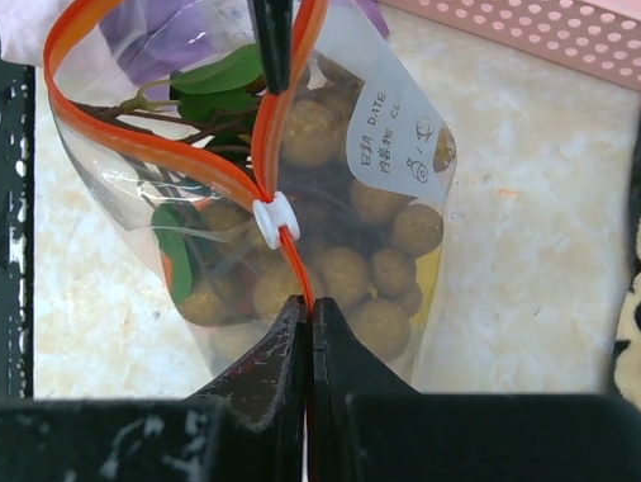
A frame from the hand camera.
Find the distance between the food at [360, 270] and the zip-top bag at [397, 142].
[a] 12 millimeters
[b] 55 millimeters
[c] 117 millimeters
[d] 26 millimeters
b
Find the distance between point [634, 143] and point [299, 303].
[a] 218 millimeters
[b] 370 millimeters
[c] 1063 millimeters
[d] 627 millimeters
b
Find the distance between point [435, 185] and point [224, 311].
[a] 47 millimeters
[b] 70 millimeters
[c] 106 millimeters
c
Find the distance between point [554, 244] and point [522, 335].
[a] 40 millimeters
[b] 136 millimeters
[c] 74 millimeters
c
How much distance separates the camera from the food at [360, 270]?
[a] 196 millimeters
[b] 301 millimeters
a
